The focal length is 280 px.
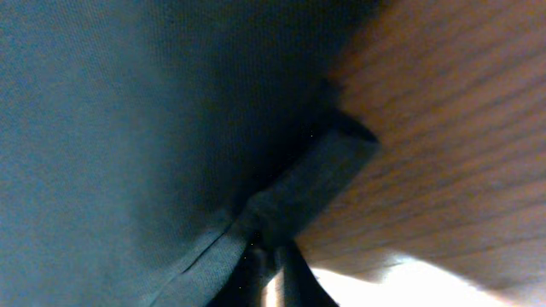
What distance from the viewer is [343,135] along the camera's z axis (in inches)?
3.06

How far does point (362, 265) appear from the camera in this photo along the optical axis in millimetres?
88

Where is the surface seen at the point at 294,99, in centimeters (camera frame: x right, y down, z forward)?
(0.7, -1.5, 8.0)

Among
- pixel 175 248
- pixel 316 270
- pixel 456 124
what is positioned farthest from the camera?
pixel 175 248

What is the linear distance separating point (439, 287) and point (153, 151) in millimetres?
104

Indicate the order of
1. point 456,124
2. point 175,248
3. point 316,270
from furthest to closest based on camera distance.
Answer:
point 175,248, point 316,270, point 456,124

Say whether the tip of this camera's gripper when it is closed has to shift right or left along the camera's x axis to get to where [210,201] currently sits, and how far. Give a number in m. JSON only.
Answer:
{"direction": "left", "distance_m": 0.022}

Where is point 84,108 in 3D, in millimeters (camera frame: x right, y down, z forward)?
(-72, -17, 106)

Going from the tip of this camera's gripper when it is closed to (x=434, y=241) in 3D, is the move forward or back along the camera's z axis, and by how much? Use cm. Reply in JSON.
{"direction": "back", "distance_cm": 1.8}

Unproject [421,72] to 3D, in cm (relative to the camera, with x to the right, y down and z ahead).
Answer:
(3.7, -2.0, 6.7)

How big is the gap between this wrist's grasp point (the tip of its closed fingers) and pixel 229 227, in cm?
1.8

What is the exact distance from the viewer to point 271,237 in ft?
0.293

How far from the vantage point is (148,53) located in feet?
0.295

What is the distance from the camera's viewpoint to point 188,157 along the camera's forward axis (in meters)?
0.099

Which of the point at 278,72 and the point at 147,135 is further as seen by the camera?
the point at 147,135

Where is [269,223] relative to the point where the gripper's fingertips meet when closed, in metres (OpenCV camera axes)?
(0.000, -0.010, 0.000)

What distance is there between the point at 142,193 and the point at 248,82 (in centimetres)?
6.4

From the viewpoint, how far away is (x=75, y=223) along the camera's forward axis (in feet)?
0.417

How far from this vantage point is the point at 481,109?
0.065 metres

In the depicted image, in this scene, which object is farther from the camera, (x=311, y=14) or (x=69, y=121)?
(x=69, y=121)

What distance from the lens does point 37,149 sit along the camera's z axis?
0.119m

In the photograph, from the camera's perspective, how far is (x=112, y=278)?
0.133m

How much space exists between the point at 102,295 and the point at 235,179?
0.106 metres

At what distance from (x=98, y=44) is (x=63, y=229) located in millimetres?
91

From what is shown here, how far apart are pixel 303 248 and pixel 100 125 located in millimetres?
89

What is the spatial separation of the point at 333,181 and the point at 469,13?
5.2 centimetres

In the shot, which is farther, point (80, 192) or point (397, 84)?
point (80, 192)
